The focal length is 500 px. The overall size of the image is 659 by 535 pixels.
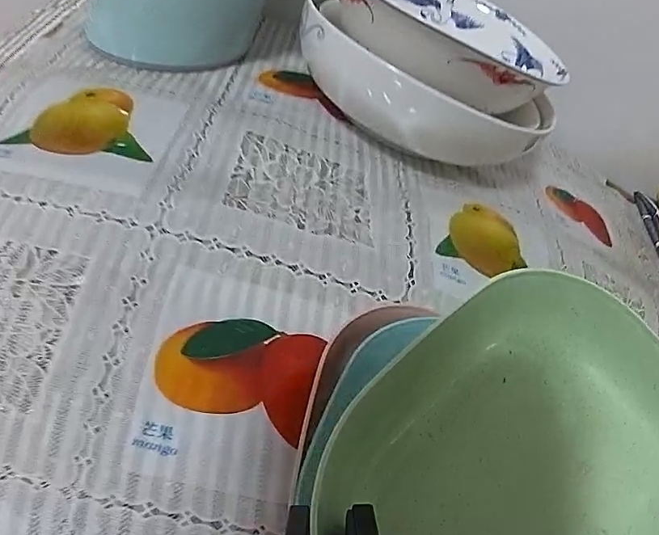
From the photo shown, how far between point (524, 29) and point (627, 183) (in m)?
0.266

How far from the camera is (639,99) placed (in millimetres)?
444

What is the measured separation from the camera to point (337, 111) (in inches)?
13.46

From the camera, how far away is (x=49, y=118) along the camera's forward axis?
242mm

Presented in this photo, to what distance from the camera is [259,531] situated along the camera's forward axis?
0.154m

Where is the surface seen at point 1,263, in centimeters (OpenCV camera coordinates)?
(-13.8, -1.0, 18.0)

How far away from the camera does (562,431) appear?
0.480ft

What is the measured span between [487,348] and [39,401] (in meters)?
0.158

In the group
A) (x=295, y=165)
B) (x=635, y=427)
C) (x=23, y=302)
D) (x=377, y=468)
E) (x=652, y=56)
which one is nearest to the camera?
(x=377, y=468)

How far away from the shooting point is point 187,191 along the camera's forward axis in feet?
0.786

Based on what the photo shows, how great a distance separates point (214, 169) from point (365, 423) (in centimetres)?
17.6

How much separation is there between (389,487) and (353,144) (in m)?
0.242

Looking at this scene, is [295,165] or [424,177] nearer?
[295,165]

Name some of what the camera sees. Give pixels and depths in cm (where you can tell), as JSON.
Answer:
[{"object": "pinkish plate", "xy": [364, 322]}, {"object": "green plate", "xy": [521, 446], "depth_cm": 14.0}, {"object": "blue-patterned bowl", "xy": [449, 22], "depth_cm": 38.3}, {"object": "white bowl", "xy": [416, 107], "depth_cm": 27.4}, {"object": "teal plate", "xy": [377, 359]}]

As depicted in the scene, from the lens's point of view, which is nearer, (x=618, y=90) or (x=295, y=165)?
(x=295, y=165)

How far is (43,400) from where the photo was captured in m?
0.154

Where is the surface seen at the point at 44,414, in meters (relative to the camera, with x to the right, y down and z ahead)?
(-0.102, 0.047, 0.151)

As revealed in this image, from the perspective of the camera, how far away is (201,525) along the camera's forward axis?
14.8cm
